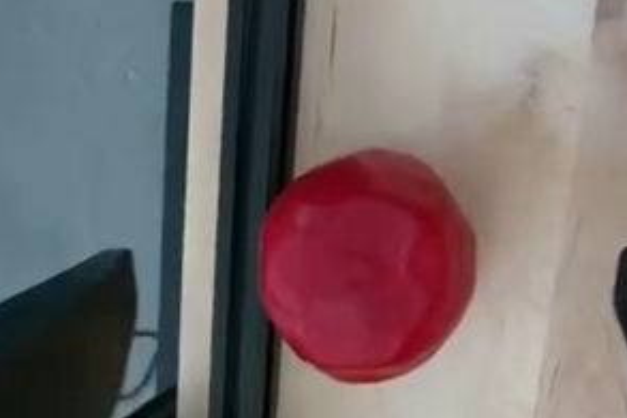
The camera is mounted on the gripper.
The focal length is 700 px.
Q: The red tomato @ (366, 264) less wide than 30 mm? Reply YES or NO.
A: NO
